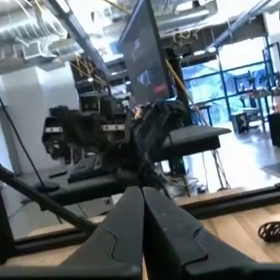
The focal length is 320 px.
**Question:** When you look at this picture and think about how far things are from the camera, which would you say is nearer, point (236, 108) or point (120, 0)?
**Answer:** point (120, 0)

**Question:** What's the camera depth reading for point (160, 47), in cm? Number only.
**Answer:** 109

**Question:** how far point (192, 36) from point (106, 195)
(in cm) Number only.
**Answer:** 482

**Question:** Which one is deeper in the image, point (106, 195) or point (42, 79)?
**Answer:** point (42, 79)

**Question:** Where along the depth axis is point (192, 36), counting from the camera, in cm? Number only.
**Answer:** 538

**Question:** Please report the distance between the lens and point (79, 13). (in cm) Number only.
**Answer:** 489

